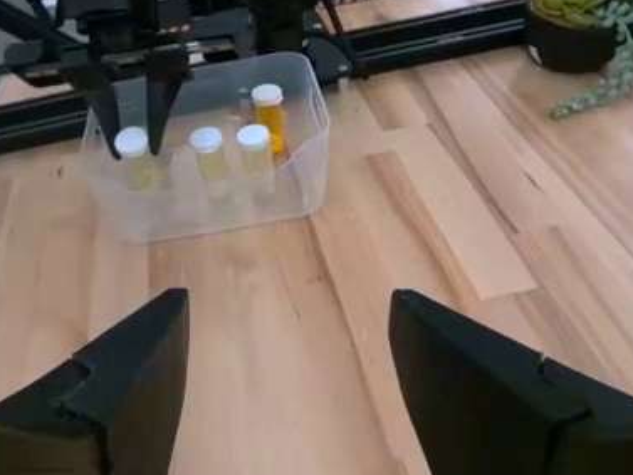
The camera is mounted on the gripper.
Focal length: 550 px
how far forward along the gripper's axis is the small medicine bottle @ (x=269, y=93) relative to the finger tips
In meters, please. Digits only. 0.390
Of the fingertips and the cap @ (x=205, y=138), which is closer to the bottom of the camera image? the fingertips
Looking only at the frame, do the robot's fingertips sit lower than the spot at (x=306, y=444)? no
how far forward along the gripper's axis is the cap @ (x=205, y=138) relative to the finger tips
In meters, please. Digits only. 0.340
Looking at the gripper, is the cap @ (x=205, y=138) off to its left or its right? left
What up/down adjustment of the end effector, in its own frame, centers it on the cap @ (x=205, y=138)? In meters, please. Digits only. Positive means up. -0.040
